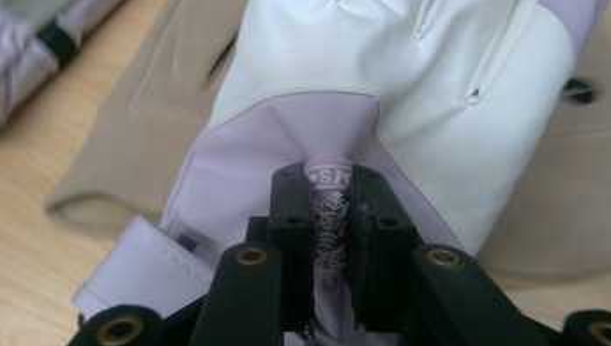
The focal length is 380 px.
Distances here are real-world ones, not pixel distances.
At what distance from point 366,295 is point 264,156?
4.3 centimetres

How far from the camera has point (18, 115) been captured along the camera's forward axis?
19.9cm

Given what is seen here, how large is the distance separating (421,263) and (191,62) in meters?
0.178

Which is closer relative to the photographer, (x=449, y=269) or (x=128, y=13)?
(x=449, y=269)

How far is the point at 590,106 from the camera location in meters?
0.178

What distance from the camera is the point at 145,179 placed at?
0.580 ft

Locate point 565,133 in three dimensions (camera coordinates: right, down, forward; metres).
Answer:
(0.113, -0.017, 0.171)

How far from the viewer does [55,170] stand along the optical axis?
7.18 inches

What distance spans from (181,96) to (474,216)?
5.95 inches

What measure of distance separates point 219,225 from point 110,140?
0.119 metres

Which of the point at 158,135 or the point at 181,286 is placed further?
the point at 158,135

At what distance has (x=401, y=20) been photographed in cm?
9.4

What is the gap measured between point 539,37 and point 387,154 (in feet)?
0.163

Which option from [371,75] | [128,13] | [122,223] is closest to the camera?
[371,75]

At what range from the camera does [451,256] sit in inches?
2.88

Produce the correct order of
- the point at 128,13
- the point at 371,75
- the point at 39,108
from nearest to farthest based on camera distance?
the point at 371,75 < the point at 39,108 < the point at 128,13

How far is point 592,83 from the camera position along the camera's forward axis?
0.604 ft

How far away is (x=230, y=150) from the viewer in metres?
0.102

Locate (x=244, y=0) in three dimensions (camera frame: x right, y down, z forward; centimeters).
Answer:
(-3.6, -10.2, 22.7)

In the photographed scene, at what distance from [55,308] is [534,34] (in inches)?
7.65

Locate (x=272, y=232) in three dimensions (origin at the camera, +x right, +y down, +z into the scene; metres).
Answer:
(-0.006, 0.011, 0.071)

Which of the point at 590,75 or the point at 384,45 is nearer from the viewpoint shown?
the point at 384,45

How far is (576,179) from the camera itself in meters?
0.161
